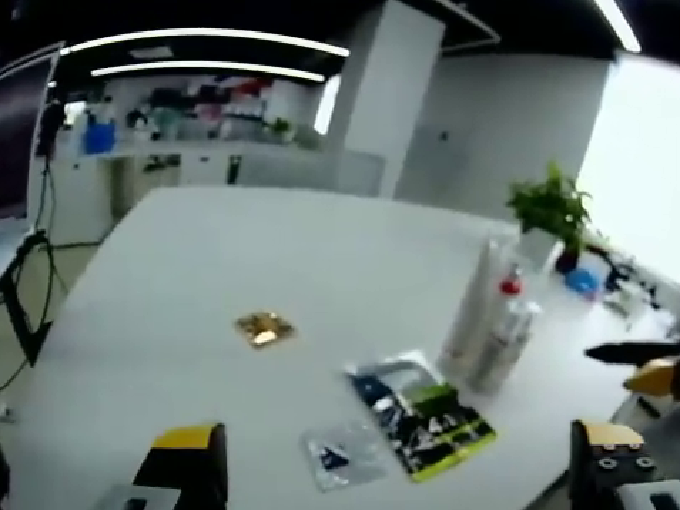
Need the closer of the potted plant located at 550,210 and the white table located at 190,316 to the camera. It's the white table.
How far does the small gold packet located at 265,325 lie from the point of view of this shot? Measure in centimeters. The depth is 38.5 centimeters.
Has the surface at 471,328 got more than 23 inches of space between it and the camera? no
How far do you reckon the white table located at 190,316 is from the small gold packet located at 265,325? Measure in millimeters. It comes to 108 millimeters.
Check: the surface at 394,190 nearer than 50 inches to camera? no
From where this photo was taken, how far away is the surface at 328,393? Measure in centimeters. Depth: 29.6 centimeters.
